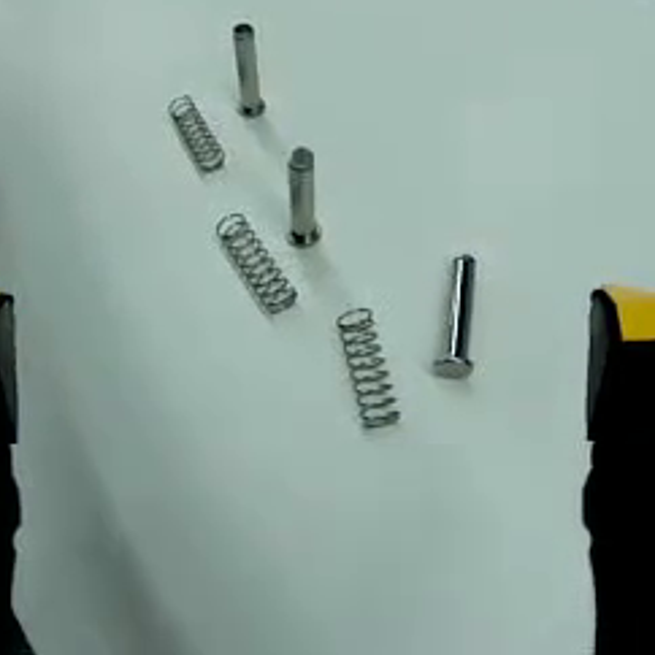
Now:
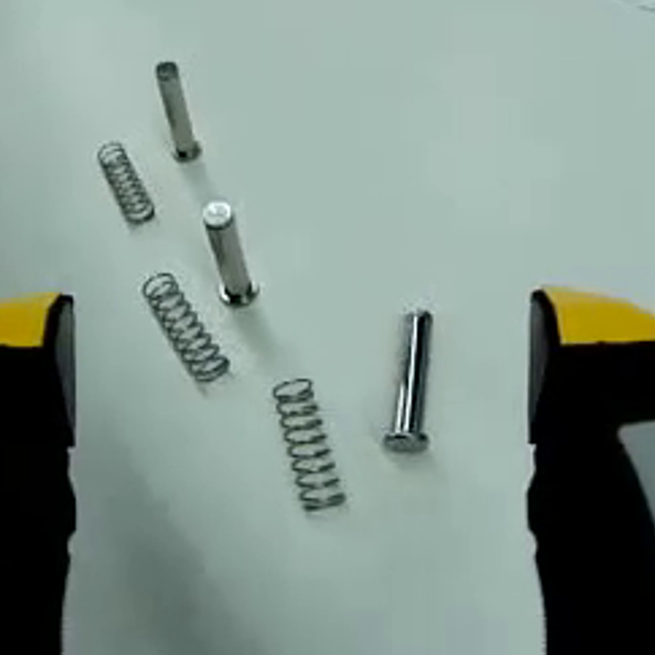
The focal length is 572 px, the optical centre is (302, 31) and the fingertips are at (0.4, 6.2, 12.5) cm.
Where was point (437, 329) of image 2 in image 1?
[479, 272]
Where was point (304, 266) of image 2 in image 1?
[363, 213]
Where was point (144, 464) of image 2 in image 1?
[218, 385]
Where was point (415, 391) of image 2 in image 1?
[460, 323]
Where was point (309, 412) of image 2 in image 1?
[369, 339]
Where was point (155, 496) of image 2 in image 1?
[227, 415]
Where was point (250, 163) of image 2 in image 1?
[312, 121]
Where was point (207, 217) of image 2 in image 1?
[291, 161]
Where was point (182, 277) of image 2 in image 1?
[253, 218]
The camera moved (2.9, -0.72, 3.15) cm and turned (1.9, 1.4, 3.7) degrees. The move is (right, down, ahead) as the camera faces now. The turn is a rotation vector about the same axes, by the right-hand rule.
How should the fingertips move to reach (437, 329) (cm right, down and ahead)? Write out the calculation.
Same point in image 1: (479, 272)
Lens distortion: too large to triangulate
Estimated depth: about 21.0 cm
Right of the camera: about 5.6 cm
Down from the camera: about 12.4 cm
From the fingertips = (right, down, depth) - fingertips = (5.6, 12.4, 21.0) - (0.4, 6.2, 12.5) = (5.2, 6.2, 8.5) cm
Between the fingers? no
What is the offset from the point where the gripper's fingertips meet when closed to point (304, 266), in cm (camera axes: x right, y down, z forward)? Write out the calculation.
Same point in image 1: (363, 213)
Lens distortion: noticeable, but triangulation still works here
With the camera's turn undone = (363, 213) rotated by (-1.9, -1.4, -3.7) degrees = (362, 230)
Parallax in x = 362 - 304 = 58 px
Pixels from centre = 362 - 302 = 60 px
Depth = (focal length * move right - pixels from centre * move ahead) / parallax = (572 * 2.9 - 60 * 3.15) / 58 = (1658.8 - 189) / 58 = 1469.8 / 58 = 25.3 cm
Right of the camera: about 0.1 cm
Down from the camera: about 11.1 cm
From the fingertips = (right, down, depth) - fingertips = (0.1, 11.1, 25.3) - (0.4, 6.2, 12.5) = (-0.3, 4.9, 12.8) cm
Between the fingers? no
